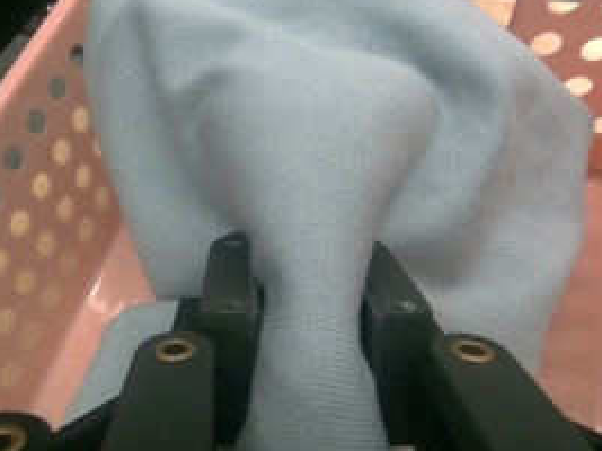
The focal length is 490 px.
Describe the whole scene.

A pale blue-grey cloth lies bunched up in a pink basket with round holes in its sides. Two black gripper fingers with brass-coloured round fittings reach in from the bottom, on either side of a raised fold of the cloth.

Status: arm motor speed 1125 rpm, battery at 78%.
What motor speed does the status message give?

The motor speed is given as 1125 rpm.

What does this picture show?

It shows a black gripper with its fingers around a fold of pale blue-grey cloth in a pink basket.

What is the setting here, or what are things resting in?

The setting is the inside of a pink basket with round holes in its sides.

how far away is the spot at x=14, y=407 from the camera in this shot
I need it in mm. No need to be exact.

167

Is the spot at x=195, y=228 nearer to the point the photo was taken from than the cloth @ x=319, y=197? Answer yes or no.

No

